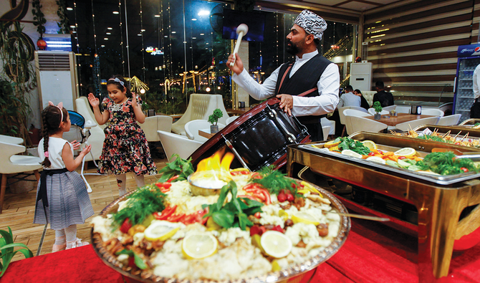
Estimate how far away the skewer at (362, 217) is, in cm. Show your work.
Opposite edges: (327, 212), (390, 220)
Physical size ≈ 13.7 cm
Size in the image = sqrt((390 - 327)^2 + (220 - 212)^2) = 64 px
Focal length ≈ 290 px
Depth = focal length * physical size / size in the image = 290 * 13.7 / 64 = 62.1 cm
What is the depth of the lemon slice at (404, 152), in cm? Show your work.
Opposite edges: (394, 152), (416, 152)
Physical size ≈ 9.6 cm
Size in the image = 416 - 394 = 22 px
Depth = focal length * physical size / size in the image = 290 * 9.6 / 22 = 126.5 cm
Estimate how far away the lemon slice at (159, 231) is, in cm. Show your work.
Opposite edges: (144, 230), (178, 230)
Physical size ≈ 7.4 cm
Size in the image = 178 - 144 = 34 px
Depth = focal length * physical size / size in the image = 290 * 7.4 / 34 = 63.1 cm
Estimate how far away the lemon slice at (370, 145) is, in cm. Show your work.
Opposite edges: (364, 140), (376, 149)
Physical size ≈ 7.7 cm
Size in the image = sqrt((376 - 364)^2 + (149 - 140)^2) = 15 px
Depth = focal length * physical size / size in the image = 290 * 7.7 / 15 = 148.9 cm
